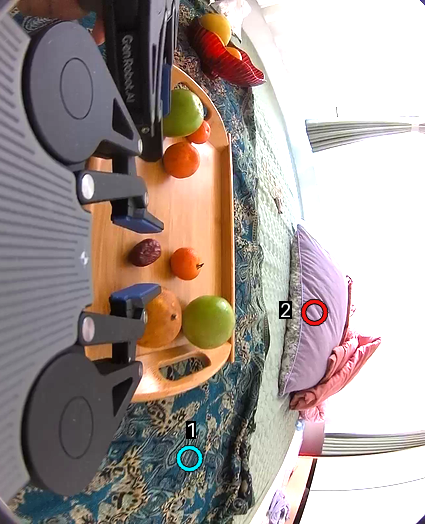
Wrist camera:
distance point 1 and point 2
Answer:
69.0 centimetres
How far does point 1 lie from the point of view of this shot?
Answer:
23.7 centimetres
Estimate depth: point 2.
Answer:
80.4 centimetres
